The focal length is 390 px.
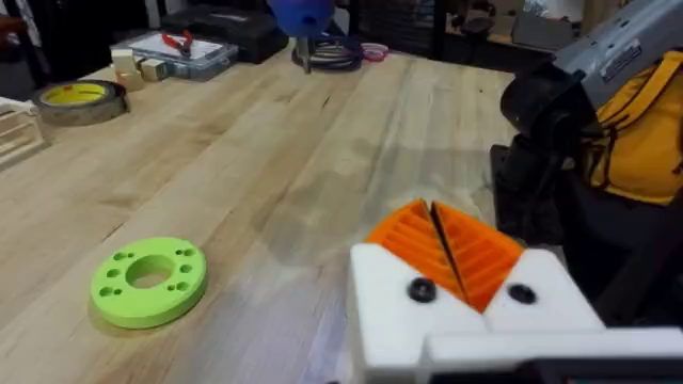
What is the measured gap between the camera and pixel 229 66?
76.9cm

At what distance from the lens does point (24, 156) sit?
0.470 metres

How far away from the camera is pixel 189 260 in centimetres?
33.8

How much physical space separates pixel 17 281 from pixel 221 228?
173mm

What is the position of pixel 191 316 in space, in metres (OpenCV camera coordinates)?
(-0.120, 0.098, 0.317)

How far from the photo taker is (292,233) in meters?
0.406

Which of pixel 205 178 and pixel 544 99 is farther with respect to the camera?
pixel 205 178

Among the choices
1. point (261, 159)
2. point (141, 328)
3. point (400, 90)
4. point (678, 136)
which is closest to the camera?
point (141, 328)

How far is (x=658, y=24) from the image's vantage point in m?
0.360

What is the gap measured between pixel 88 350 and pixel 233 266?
12.5cm

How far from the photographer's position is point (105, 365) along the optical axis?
279 millimetres

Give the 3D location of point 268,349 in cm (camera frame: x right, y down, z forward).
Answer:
(-5.4, 11.9, 30.0)

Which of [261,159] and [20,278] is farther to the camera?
[261,159]

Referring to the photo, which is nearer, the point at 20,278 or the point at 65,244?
the point at 20,278

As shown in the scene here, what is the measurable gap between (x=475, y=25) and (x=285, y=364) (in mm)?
1644

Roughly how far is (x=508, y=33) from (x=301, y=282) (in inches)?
64.81

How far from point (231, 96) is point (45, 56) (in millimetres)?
2210

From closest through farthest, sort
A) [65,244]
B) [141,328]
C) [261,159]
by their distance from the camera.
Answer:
[141,328], [65,244], [261,159]

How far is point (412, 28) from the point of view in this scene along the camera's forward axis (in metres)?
1.595

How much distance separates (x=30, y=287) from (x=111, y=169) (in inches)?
7.10

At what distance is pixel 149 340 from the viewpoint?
0.297 metres

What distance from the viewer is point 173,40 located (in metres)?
0.734

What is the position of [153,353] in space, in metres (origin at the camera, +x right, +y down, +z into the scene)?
(-0.138, 0.118, 0.290)
